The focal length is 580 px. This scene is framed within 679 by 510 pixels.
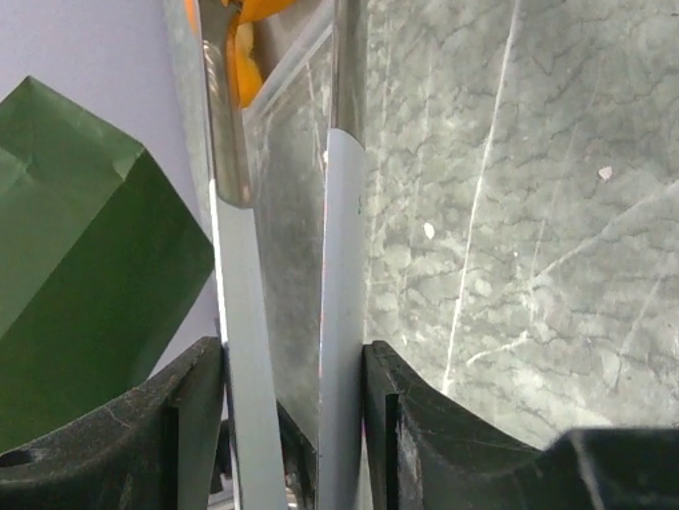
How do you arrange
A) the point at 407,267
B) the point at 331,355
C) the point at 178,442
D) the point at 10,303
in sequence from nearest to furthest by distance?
the point at 178,442, the point at 331,355, the point at 407,267, the point at 10,303

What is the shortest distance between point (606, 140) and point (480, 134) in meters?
0.055

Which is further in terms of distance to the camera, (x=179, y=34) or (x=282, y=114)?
(x=179, y=34)

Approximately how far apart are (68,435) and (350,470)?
0.207 ft

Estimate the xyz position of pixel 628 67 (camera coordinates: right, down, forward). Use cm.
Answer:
(7.1, -4.6, 14.7)

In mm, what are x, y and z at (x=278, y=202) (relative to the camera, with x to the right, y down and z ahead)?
(-48, -41, 451)

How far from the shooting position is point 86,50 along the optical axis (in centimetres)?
76.1

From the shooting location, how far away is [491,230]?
210mm

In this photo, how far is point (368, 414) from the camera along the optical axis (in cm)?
12.2

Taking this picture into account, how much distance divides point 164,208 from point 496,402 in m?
0.272

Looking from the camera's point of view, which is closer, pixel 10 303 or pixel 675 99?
pixel 675 99

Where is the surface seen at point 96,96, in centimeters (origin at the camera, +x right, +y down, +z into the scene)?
(-32.9, -21.3, 77.5)

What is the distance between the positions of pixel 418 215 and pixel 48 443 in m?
0.199

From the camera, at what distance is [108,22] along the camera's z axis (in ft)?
2.516

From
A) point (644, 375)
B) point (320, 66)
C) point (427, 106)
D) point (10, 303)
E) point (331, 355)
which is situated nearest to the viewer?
point (331, 355)

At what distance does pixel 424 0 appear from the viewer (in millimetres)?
220

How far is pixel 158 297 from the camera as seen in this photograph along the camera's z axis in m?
0.418

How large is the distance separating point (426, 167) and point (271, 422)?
14.2cm

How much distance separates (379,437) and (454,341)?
0.496 feet

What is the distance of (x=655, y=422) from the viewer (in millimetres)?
159

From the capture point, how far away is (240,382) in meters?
0.134

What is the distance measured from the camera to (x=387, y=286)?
30.1cm

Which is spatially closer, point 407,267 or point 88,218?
point 407,267
